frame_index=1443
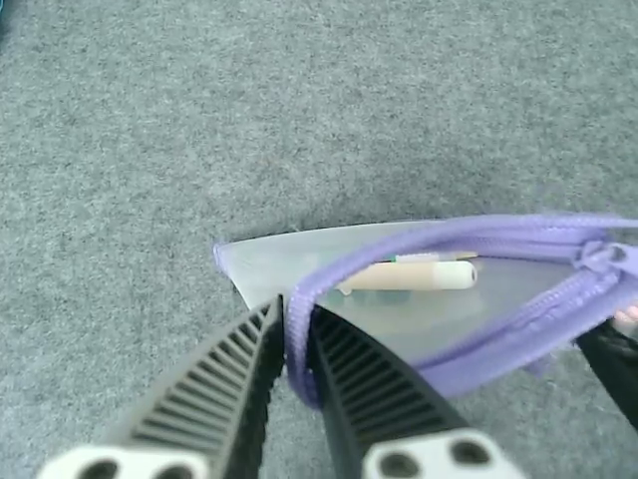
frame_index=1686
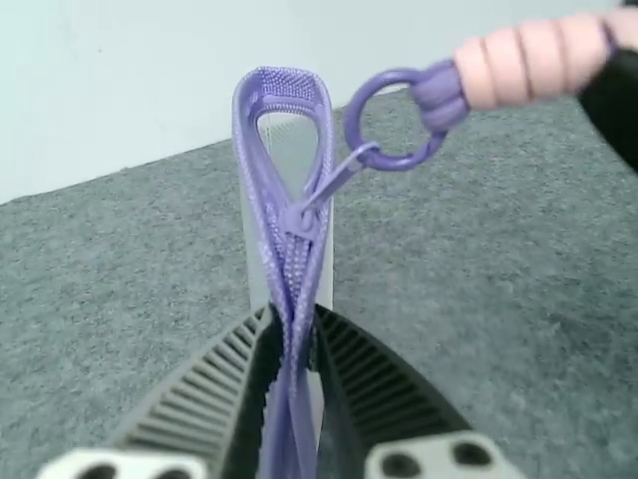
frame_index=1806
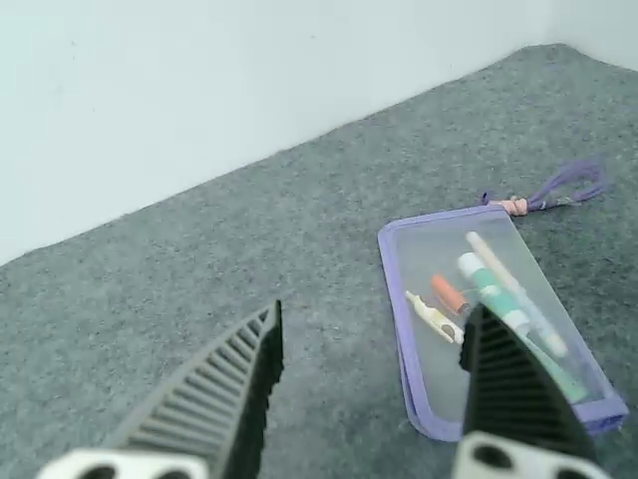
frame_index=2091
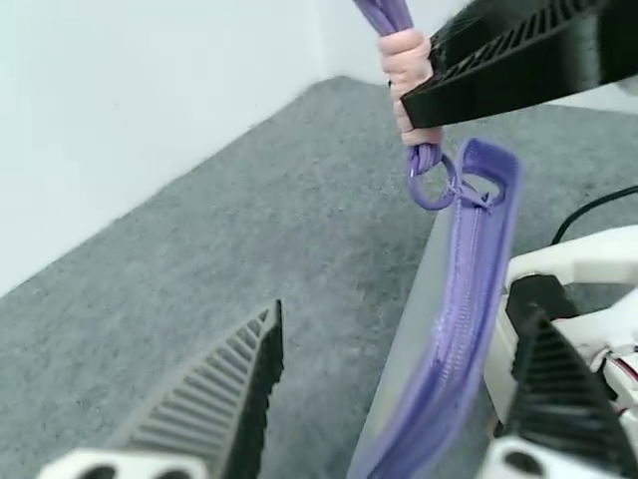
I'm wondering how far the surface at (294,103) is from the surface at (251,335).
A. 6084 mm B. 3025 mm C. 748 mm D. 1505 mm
C

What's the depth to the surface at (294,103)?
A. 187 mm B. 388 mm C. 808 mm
C

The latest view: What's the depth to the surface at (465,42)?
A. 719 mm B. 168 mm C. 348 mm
B

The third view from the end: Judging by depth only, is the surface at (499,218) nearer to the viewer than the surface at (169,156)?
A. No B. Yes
B

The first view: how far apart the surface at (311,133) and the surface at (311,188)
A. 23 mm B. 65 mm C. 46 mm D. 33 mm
C

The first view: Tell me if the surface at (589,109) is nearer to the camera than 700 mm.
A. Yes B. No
A

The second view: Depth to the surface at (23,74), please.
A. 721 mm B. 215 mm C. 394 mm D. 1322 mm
C

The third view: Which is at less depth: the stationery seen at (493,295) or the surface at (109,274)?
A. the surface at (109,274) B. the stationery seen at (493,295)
B

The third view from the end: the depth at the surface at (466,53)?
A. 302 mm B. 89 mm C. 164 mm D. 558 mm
B

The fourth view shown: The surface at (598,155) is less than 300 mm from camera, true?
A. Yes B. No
B

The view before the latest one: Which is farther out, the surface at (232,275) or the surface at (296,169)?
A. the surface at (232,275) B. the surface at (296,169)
B

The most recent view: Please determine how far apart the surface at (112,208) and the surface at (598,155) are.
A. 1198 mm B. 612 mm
B

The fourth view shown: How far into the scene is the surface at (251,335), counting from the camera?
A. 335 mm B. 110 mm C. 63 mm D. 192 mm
B

